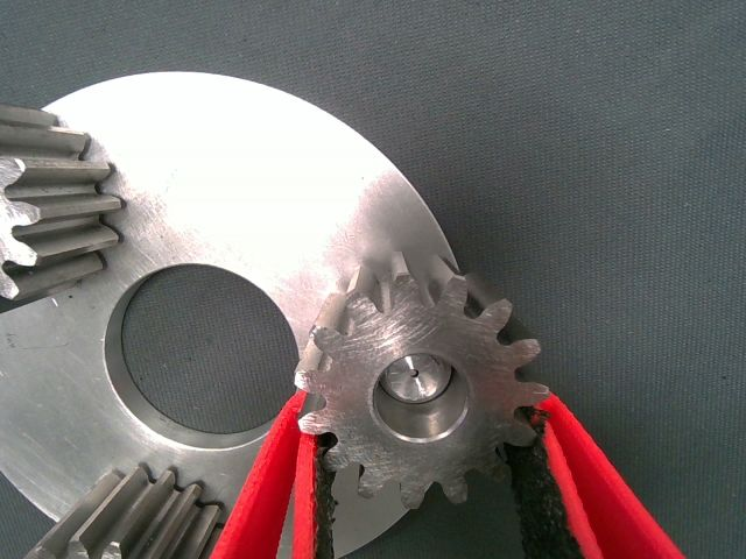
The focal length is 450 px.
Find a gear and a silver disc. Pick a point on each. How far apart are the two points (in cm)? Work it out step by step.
Gear: pixel (410, 369), depth ≈ 8.4 cm
Silver disc: pixel (239, 179), depth ≈ 10.2 cm
Gap in the image plane ≈ 5.5 cm
Depth gap = 10.2 - 8.4 = 1.8 cm
Straight-line distance = sqrt(gap in the image plane^2 + depth gap^2) = sqrt(5.5^2 + 1.8^2) = 5.8 cm
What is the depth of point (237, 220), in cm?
10.4
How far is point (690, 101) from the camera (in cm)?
10.2
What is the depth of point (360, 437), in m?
0.075
